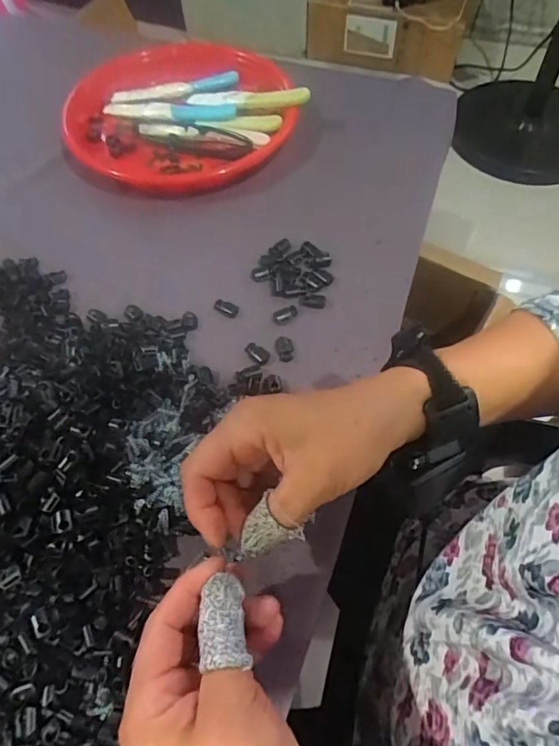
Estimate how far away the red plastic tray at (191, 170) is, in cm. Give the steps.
Endpoints: (61, 116), (299, 116)
True span ≈ 27.2 cm
Span in the image = 299 − 61 = 238 px
Focal length ≈ 490 px
Distance from the camera = focal length × true span ÷ span in the image = 490 × 27.2 ÷ 238 = 56.0 cm
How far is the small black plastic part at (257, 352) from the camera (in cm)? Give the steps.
Endpoints: (246, 345), (267, 362)
True span ≈ 2.2 cm
Span in the image = √((267 − 246)² + (362 − 345)²) = 27 px
Distance from the camera = focal length × true span ÷ span in the image = 490 × 2.2 ÷ 27 = 39.9 cm
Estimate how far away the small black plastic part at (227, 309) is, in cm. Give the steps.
Endpoints: (214, 302), (237, 314)
True span ≈ 2.3 cm
Span in the image = √((237 − 214)² + (314 − 302)²) = 26 px
Distance from the camera = focal length × true span ÷ span in the image = 490 × 2.3 ÷ 26 = 43.3 cm
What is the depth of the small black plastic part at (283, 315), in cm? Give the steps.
Endpoints: (272, 320), (297, 309)
True span ≈ 2.3 cm
Span in the image = √((297 − 272)² + (320 − 309)²) = 27 px
Distance from the camera = focal length × true span ÷ span in the image = 490 × 2.3 ÷ 27 = 41.7 cm
